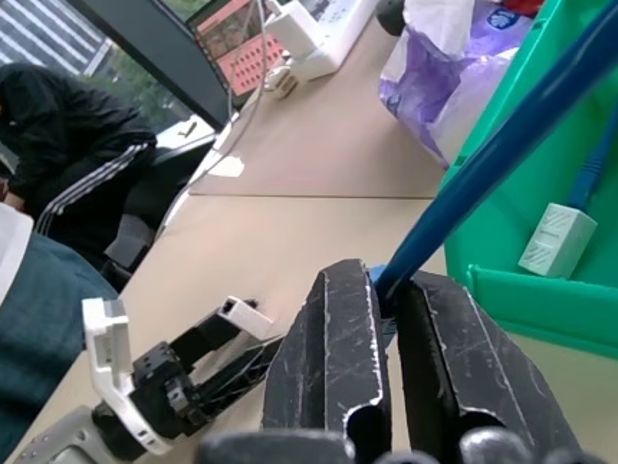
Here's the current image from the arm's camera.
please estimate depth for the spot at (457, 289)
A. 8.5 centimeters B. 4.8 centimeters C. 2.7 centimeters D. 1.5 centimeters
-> A
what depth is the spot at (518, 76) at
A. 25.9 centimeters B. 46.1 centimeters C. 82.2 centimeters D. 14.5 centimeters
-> A
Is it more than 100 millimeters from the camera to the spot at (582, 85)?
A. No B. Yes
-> A
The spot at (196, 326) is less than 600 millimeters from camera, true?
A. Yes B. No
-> A
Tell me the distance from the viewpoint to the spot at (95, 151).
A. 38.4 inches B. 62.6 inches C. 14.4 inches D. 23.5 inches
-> B
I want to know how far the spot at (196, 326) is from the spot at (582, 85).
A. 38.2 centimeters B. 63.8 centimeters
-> A
